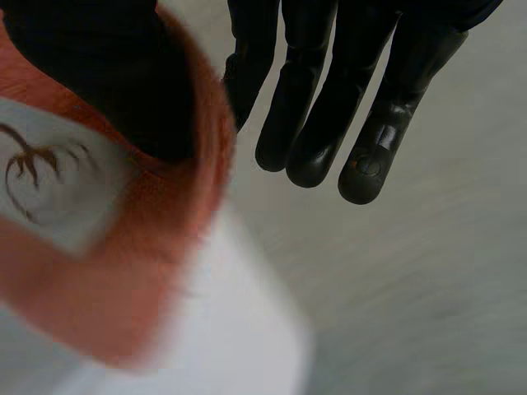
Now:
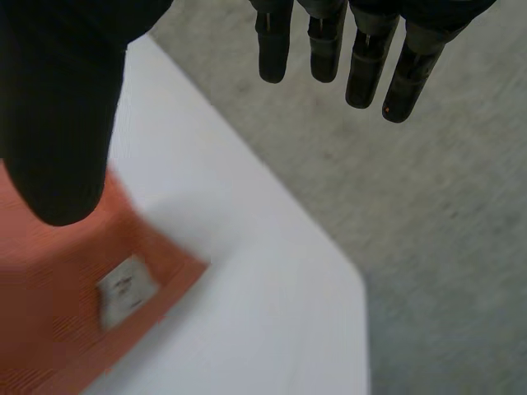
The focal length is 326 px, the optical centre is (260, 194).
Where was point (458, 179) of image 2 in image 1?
[429, 253]
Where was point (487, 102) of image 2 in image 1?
[464, 186]
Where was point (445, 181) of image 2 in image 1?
[417, 253]
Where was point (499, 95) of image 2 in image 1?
[475, 181]
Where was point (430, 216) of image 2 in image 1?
[399, 283]
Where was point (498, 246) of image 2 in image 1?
[461, 322]
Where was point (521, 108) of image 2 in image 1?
[494, 197]
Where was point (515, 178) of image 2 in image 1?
[483, 261]
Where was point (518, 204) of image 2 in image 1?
[483, 286]
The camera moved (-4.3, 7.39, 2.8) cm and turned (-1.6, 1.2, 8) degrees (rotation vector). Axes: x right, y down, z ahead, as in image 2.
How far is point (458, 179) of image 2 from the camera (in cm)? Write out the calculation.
Match in image 1: (429, 253)
Lens distortion: small
Without the rotation = (429, 253) rotated by (1.6, -1.2, -8) degrees = (426, 220)
Disparity in y = 220 - 179 = 41 px
Pixels from centre = 220 - 194 = 26 px
Depth = (focal length * move down - pixels from centre * move ahead) / disparity = (326 * 7.39 - 26 * 2.8) / 41 = (2409.14 - 72.8) / 41 = 2336.34 / 41 = 57.0 cm
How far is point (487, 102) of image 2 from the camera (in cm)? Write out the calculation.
Match in image 1: (464, 186)
Lens distortion: small
Without the rotation = (464, 186) rotated by (1.6, -1.2, -8) degrees = (451, 150)
Disparity in y = 150 - 102 = 48 px
Pixels from centre = 150 - 194 = -44 px
Depth = (focal length * move down - pixels from centre * move ahead) / disparity = (326 * 7.39 - (-44) * 2.8) / 48 = (2409.14 - (-123.2)) / 48 = 2532.34 / 48 = 52.8 cm
